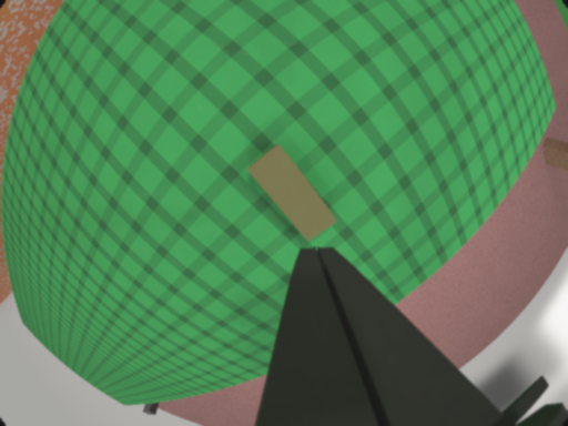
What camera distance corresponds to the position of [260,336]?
232 mm

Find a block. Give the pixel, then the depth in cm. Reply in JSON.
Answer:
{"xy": [292, 192], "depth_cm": 15.2}

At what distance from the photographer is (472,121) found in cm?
14.3

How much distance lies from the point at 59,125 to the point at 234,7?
211 millimetres

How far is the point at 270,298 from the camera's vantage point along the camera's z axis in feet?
0.68

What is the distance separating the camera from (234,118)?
0.473ft

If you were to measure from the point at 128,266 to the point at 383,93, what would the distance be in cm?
29.4

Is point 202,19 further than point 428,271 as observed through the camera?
No

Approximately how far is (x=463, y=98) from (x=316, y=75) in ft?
0.48

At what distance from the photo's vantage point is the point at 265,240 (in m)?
0.18

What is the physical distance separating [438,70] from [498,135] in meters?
0.11

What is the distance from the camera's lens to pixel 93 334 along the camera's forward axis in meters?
0.25

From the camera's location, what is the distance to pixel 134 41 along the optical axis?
0.363ft

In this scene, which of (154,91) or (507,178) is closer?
(154,91)

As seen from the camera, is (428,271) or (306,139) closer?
(306,139)

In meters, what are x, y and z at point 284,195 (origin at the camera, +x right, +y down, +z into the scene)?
(0.000, -0.012, 0.153)

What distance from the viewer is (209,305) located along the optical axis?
0.689ft

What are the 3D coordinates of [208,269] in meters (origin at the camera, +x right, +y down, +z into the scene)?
(-0.071, 0.053, 0.192)
